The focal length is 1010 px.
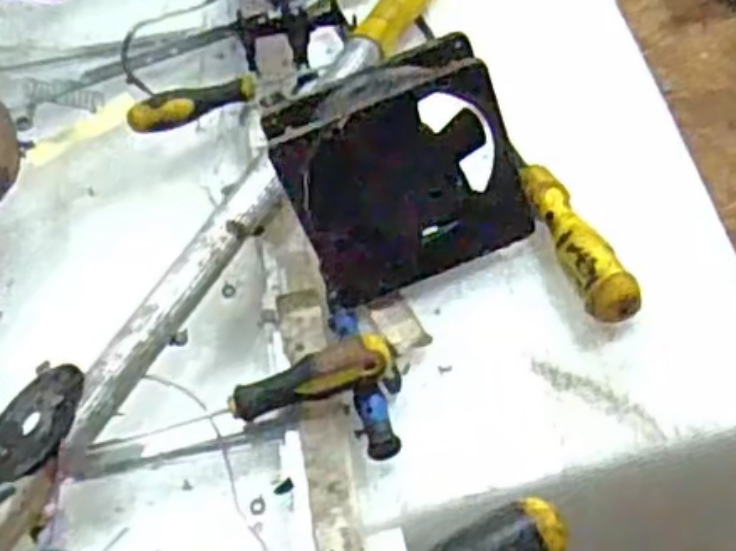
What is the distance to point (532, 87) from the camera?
2.100ft

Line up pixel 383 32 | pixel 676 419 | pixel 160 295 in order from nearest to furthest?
pixel 676 419, pixel 160 295, pixel 383 32

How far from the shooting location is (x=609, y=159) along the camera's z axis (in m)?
0.59

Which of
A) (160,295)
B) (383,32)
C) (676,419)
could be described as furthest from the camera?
(383,32)

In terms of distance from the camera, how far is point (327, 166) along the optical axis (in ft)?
1.76

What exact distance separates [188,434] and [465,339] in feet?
0.52

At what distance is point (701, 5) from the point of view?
3.820 feet

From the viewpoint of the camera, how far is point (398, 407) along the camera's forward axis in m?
0.54

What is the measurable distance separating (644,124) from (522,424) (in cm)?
20.6

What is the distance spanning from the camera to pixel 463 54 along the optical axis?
0.53 m

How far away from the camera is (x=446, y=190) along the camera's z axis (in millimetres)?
560

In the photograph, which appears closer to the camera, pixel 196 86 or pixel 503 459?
pixel 503 459

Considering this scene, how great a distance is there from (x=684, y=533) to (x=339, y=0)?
452 millimetres

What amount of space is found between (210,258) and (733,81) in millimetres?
755

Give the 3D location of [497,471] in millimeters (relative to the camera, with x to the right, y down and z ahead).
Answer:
(65, 99, 506)

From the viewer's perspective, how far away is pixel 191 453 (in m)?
0.52

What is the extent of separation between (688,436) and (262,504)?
8.29 inches

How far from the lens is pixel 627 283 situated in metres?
0.51

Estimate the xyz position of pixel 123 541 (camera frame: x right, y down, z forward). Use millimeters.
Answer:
(-118, 129, 487)

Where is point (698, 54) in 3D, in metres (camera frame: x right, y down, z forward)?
(0.372, -0.249, 1.133)

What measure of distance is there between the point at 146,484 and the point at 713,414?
0.28m

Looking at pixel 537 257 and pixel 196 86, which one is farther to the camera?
pixel 196 86
